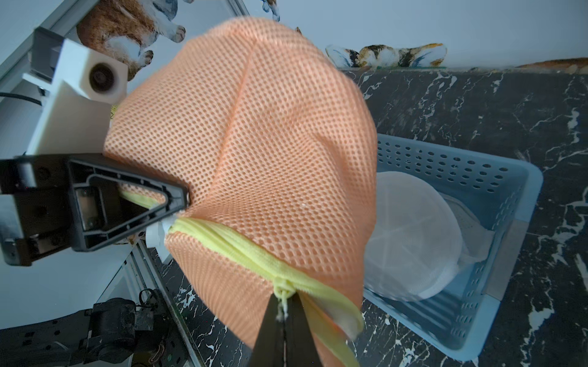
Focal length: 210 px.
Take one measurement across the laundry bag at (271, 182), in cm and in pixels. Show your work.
Real size ≈ 20.2 cm
Opposite edges: (183, 47), (363, 321)
Size in the image = √((363 - 183)² + (321 - 47)²) = 328 px
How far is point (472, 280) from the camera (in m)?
0.261
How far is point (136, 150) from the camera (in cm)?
13.2
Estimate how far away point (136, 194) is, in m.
0.139
